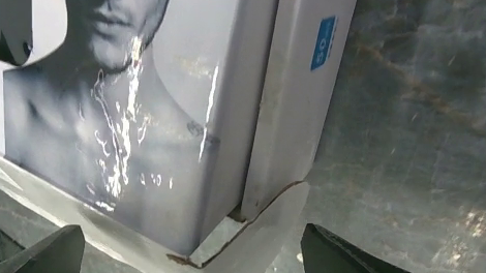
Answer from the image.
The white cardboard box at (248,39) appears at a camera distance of 10 centimetres.
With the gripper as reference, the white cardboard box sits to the right.
